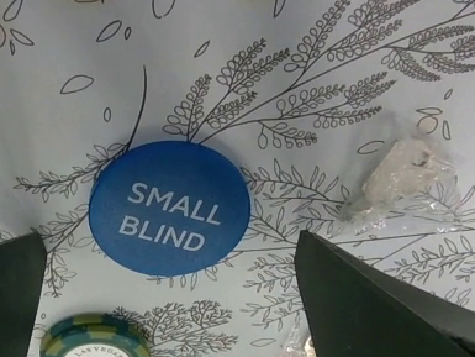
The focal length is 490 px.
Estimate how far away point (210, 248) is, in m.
0.153
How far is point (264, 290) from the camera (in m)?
0.172
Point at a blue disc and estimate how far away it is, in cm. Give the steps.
Location: (170, 205)
Opposite edges: (90, 208), (249, 208)
Size in the image = 249 - 90 = 159 px
Real size ≈ 4.8 cm
Distance = focal length · real size / size in the image = 490 · 4.8 / 159 = 14.8 cm
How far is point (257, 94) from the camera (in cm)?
12.8
